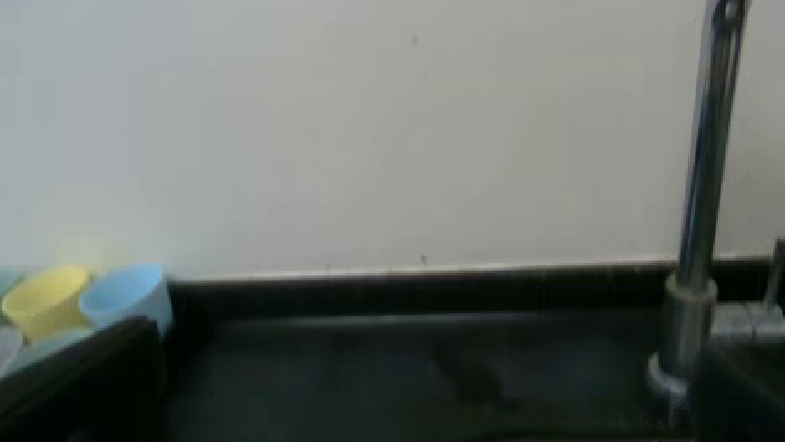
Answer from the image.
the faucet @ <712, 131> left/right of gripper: Right
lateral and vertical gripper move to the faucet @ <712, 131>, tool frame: Right: 0.185 m, down: 0.075 m
